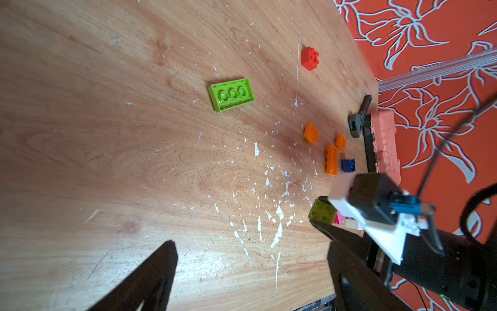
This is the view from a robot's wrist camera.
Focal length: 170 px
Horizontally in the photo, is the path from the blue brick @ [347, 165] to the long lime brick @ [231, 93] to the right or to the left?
left
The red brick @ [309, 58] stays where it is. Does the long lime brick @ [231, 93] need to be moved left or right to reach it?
right
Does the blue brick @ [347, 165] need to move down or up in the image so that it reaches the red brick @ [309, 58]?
up
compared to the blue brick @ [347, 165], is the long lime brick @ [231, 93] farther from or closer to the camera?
closer
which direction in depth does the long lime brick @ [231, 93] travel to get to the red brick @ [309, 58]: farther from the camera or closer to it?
farther
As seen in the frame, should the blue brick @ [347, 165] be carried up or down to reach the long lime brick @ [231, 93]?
up
